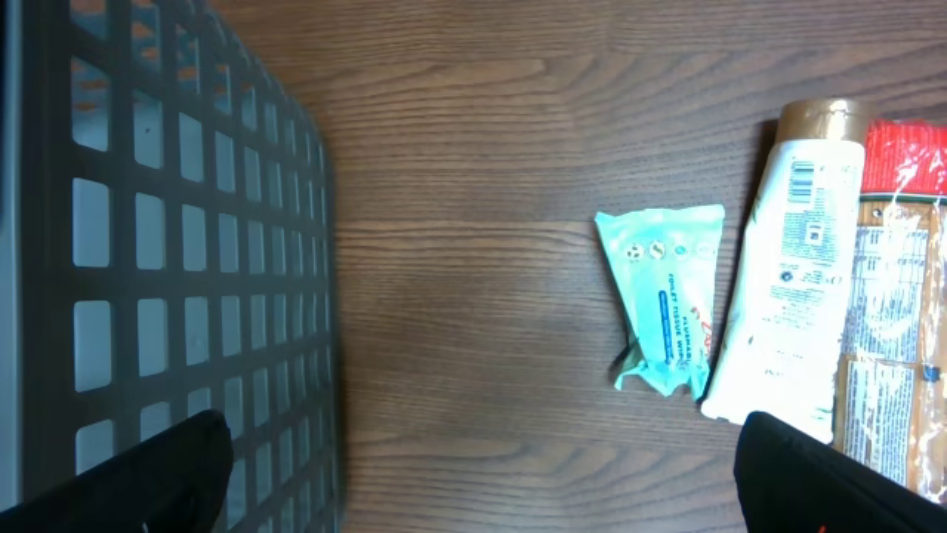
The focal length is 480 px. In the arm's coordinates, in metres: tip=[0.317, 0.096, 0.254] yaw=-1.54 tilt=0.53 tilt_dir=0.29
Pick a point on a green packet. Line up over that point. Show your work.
Green packet: pixel (659, 242)
Spot straight below the gripper: (526, 335)
Error right in the image ≈ 0.088 m
Error up in the image ≈ 0.065 m
Image right, in the arm's axes = (cos(yaw), sin(yaw)) = (cos(-1.54), sin(-1.54)) = (0.031, -1.000)
Image up, in the arm's axes = (-sin(yaw), cos(yaw)) = (1.000, 0.031)
Move = error right * image right + error up * image up = 0.088 * (0.031, -1.000) + 0.065 * (1.000, 0.031) = (0.068, -0.086) m
Goal = tip + move = (0.317, 0.096) + (0.068, -0.086) = (0.385, 0.010) m
Distance to move = sqrt(0.068^2 + (-0.086)^2) = 0.110 m
Lined up before moving (within 0.02 m)? 0.110 >= 0.02, so no
